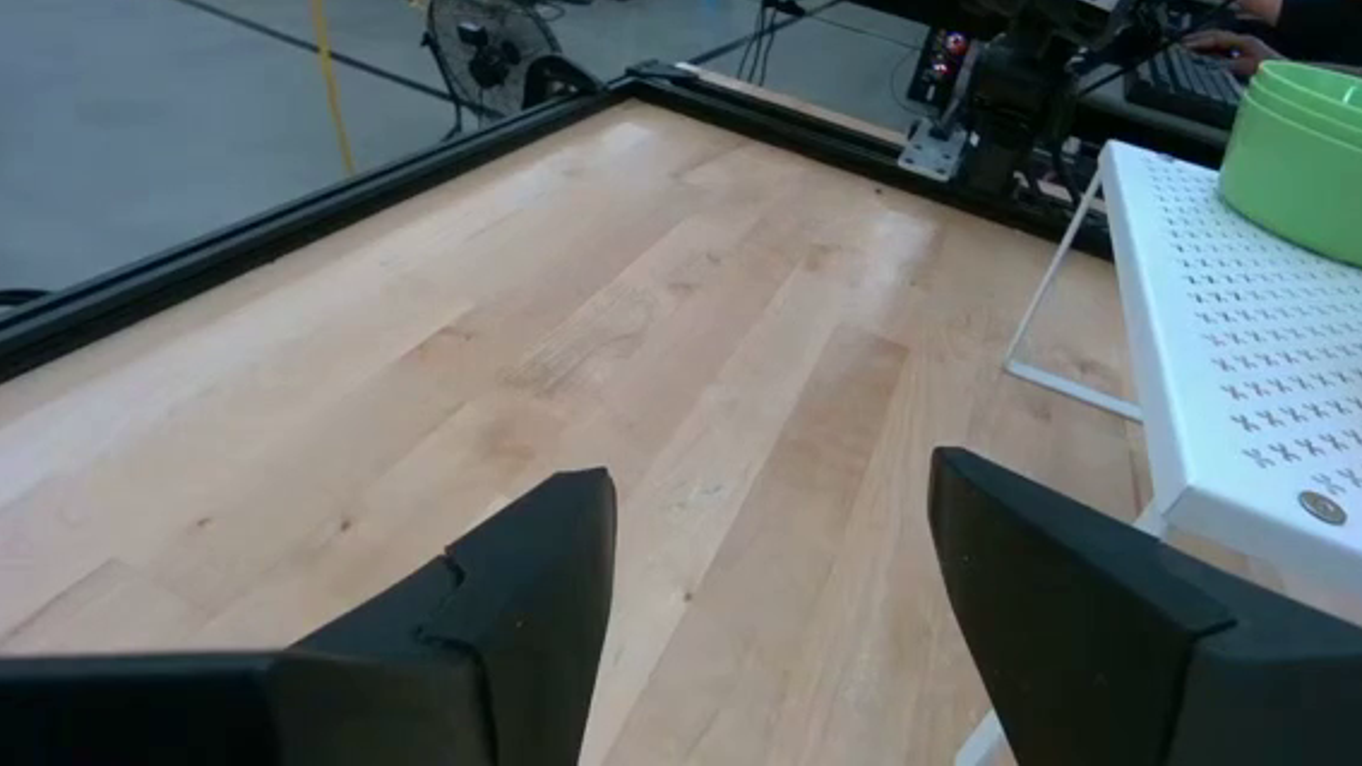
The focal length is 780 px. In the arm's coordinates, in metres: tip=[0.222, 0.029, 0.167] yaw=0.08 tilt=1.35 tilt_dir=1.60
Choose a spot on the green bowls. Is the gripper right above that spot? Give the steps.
Green bowls: at (1358, 154)
Where the gripper would land: below the image
Offset right in the image ≈ 0.273 m
Offset up in the image ≈ 0.238 m
Image right, in the arm's axes = (cos(yaw), sin(yaw)) = (cos(0.08), sin(0.08)) = (0.997, 0.080)
Image up, in the arm's axes = (-sin(yaw), cos(yaw)) = (-0.080, 0.997)
Move = offset right * image right + offset up * image up = 0.273 * (0.997, 0.080) + 0.238 * (-0.080, 0.997) = (0.253, 0.259) m
New position = tip + move = (0.222, 0.029) + (0.253, 0.259) = (0.475, 0.288) m
Length of the move = sqrt(0.253^2 + 0.259^2) = 0.362 m
Lined up (within 0.02 m)? 0.362 >= 0.02, so no
